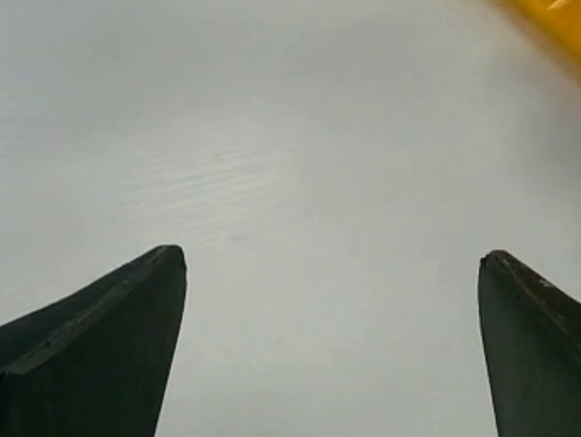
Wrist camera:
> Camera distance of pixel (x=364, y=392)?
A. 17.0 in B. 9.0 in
A
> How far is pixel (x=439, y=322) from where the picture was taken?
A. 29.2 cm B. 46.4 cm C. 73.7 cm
B
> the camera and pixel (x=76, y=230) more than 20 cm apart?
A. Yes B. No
A
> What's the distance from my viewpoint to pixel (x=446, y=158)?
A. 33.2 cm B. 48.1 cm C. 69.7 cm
B
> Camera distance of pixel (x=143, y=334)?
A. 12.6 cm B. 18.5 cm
A
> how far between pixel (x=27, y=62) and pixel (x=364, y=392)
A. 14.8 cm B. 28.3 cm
B
